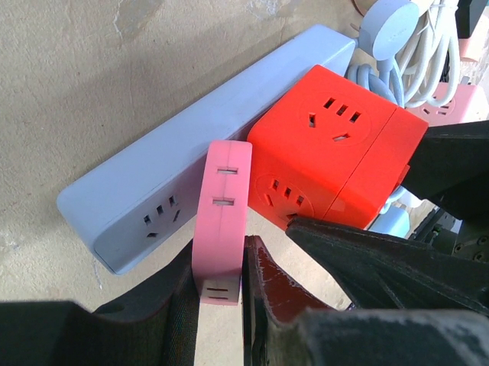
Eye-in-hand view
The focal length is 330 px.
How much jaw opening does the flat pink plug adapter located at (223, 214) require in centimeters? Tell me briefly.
Maybe 1.6 centimeters.
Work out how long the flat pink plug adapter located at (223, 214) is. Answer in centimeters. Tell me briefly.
About 5.9 centimeters.
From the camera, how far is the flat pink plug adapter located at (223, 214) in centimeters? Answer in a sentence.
The camera is 10.7 centimeters from the flat pink plug adapter located at (223, 214).
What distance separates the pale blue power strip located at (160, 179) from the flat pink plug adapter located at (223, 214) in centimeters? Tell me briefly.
roughly 3.2 centimeters
